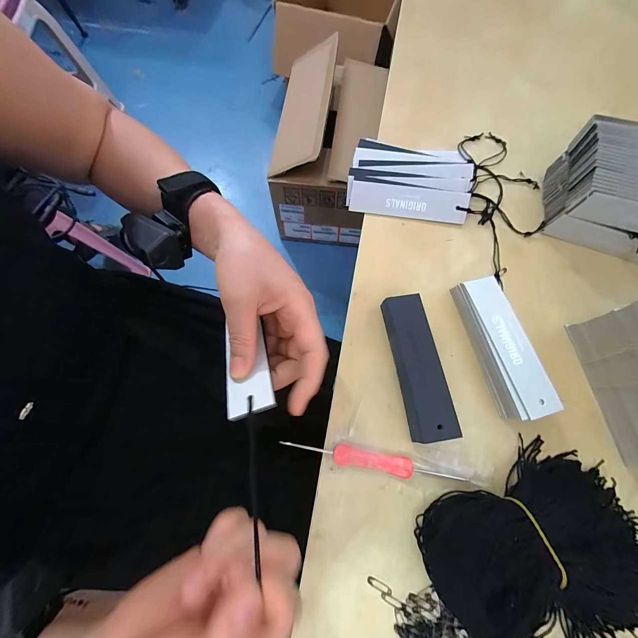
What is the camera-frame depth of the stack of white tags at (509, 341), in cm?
26.7
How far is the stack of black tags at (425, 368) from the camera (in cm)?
26.3
